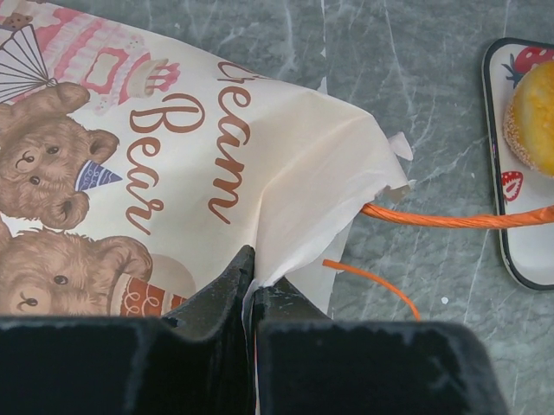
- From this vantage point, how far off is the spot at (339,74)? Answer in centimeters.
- 35.2 cm
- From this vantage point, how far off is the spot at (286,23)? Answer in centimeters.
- 34.2 cm
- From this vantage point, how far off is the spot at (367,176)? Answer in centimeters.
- 12.9 cm
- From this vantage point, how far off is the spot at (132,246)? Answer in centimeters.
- 18.8 cm
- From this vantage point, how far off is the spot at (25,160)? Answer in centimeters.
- 20.9 cm
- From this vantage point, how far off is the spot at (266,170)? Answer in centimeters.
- 16.3 cm
